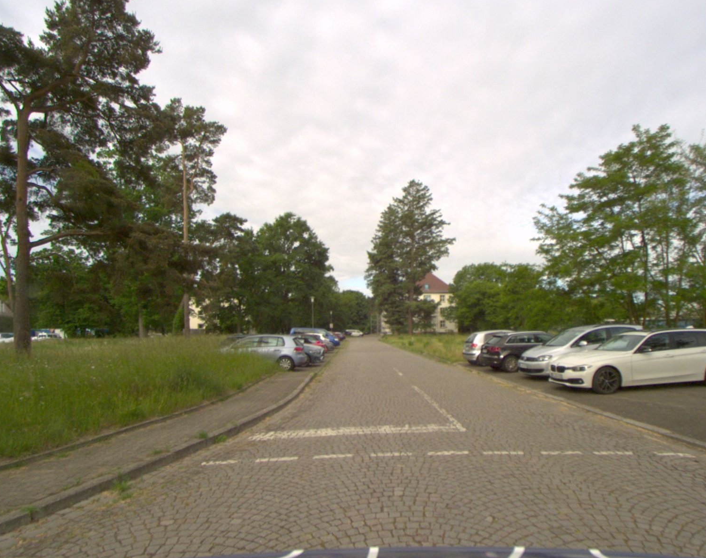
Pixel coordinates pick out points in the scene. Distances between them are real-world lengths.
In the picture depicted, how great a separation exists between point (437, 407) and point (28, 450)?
6.84 m

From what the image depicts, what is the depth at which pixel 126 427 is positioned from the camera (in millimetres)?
6712

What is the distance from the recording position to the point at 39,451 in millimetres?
5394

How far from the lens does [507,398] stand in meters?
10.1

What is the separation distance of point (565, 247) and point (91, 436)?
18.9 metres

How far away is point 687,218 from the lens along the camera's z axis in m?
19.2

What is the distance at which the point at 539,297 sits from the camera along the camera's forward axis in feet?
64.8

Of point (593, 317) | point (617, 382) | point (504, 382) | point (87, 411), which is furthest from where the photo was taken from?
point (593, 317)

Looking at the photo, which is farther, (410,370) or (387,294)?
(387,294)

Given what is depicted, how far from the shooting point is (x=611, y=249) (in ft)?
59.4

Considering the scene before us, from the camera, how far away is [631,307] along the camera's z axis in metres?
19.5

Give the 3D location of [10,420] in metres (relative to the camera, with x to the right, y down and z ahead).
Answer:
(-4.69, 1.97, 5.95)

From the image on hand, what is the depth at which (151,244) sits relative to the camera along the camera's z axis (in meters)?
16.0

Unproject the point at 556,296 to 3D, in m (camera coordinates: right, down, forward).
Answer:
(10.84, 1.02, 22.34)

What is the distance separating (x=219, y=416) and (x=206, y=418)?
0.30 meters

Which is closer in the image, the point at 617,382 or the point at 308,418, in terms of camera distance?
the point at 308,418

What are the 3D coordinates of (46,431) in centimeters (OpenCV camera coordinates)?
(-406, 204, 573)

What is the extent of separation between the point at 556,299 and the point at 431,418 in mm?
14013

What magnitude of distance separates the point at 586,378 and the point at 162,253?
14403 mm

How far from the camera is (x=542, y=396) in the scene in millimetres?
10592

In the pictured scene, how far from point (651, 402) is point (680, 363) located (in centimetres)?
141

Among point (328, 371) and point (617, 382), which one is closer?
point (617, 382)

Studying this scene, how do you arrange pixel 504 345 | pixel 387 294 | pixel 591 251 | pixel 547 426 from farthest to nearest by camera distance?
pixel 387 294
pixel 591 251
pixel 504 345
pixel 547 426
